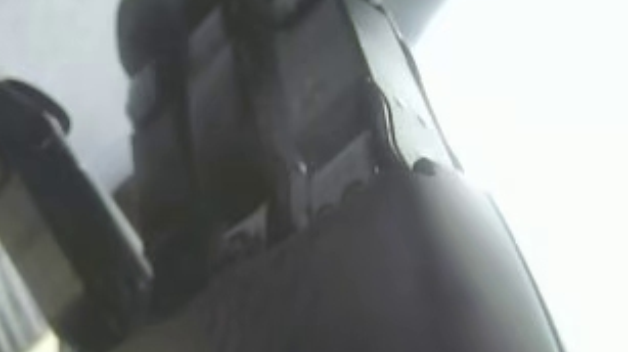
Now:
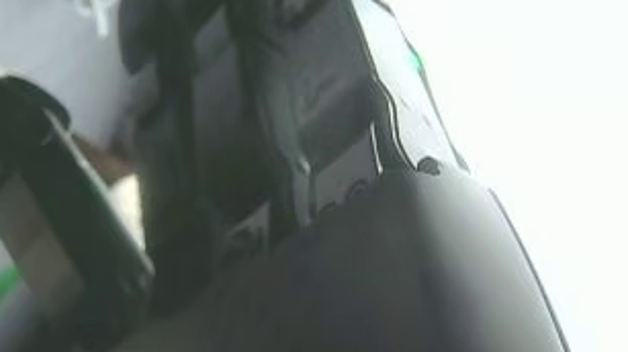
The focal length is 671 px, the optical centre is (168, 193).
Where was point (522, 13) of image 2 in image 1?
[553, 78]
